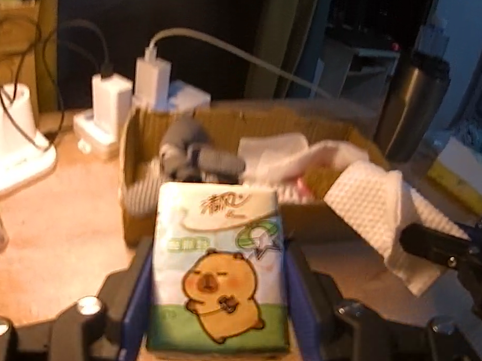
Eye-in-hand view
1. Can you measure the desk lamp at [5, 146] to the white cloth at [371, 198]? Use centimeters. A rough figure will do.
Approximately 34 centimeters.
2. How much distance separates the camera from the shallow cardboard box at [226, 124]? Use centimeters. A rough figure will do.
34 centimeters from the camera.
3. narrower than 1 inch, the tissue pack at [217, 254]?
no
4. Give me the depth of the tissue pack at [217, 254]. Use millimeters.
The tissue pack at [217, 254] sits about 104 millimeters away.
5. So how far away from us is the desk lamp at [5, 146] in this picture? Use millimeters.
About 286 millimeters from the camera.
